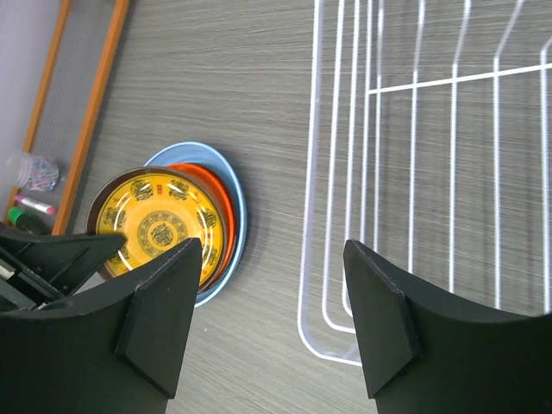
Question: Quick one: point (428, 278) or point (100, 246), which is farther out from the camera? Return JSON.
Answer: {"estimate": "point (100, 246)"}

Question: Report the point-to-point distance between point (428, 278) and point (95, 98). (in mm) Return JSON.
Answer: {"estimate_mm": 528}

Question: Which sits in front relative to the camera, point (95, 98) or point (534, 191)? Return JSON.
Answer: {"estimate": "point (534, 191)"}

